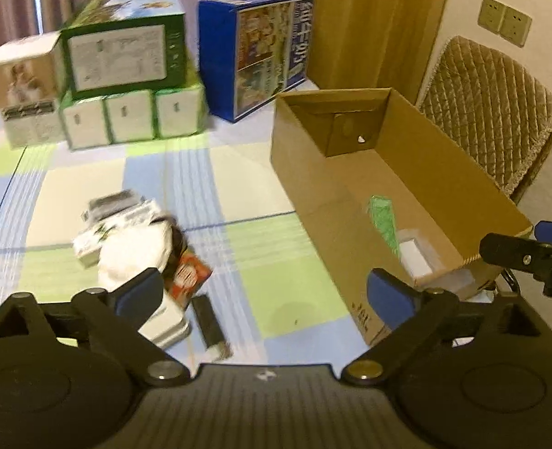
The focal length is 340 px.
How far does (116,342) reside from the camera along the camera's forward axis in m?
0.071

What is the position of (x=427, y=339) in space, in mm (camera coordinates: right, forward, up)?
(37, 74, -29)

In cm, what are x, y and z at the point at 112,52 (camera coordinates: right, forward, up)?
(-25.4, 43.5, 26.1)

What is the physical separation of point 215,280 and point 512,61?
84.8 cm

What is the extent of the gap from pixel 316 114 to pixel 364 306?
1.010 ft

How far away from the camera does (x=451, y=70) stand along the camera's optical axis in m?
0.812

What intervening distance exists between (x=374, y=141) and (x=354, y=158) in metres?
0.057

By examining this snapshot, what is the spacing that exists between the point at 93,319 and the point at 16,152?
2.095 ft

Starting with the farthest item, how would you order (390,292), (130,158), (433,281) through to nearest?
(130,158) > (433,281) > (390,292)

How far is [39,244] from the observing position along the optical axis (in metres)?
0.394

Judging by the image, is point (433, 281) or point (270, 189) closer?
point (433, 281)

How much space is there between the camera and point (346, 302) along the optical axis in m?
0.396

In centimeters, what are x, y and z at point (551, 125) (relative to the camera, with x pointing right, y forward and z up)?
(63.6, 56.8, 20.4)

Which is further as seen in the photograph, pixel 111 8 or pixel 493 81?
pixel 493 81

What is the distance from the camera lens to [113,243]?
0.360 meters

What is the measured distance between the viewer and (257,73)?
24.03 inches

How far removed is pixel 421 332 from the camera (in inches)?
3.05

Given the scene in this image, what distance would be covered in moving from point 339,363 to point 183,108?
465mm

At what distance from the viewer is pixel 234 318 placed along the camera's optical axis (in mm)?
375

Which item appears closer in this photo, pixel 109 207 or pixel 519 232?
pixel 519 232

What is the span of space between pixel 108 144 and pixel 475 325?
609 millimetres

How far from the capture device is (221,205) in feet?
1.613

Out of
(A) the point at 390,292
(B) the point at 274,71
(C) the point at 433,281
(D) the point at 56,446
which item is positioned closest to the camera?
(D) the point at 56,446
